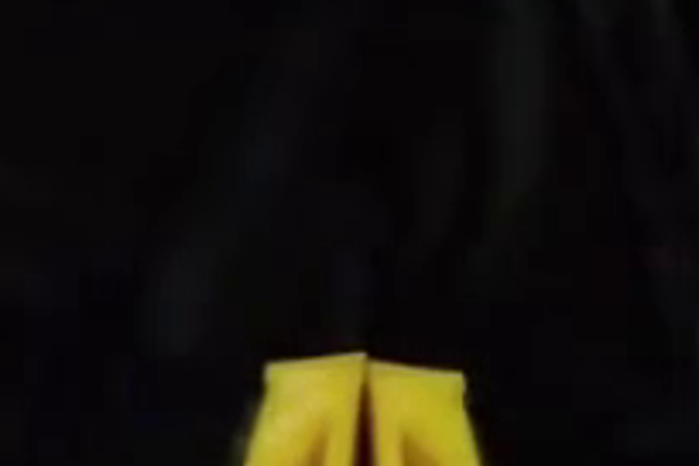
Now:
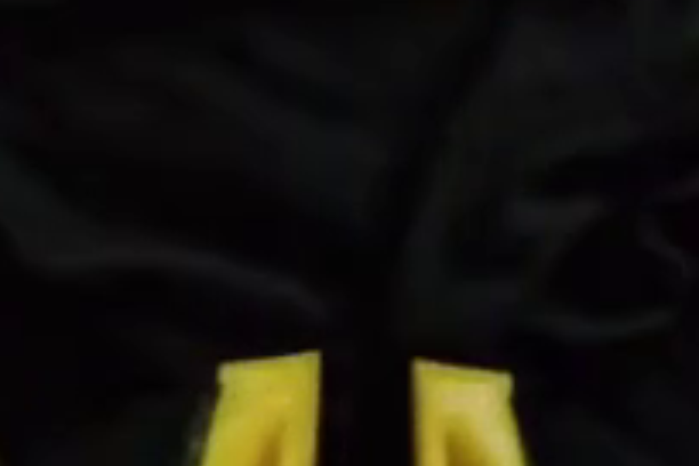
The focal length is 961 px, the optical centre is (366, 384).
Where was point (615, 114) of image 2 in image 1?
[170, 53]
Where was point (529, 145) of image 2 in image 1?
[62, 101]
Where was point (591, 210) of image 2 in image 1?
[111, 171]
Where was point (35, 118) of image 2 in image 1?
out of view
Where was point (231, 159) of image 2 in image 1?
out of view
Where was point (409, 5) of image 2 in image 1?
out of view
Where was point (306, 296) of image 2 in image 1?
out of view
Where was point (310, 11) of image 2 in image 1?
out of view
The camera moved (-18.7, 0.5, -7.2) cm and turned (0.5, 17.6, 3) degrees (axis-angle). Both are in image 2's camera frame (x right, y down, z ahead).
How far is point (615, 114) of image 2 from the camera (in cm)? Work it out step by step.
In image 1: (170, 53)
Lens distortion: too large to triangulate
Estimated depth ≈ 26.8 cm
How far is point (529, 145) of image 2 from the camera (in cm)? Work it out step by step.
In image 1: (62, 101)
Lens distortion: too large to triangulate
Estimated depth ≈ 26.2 cm
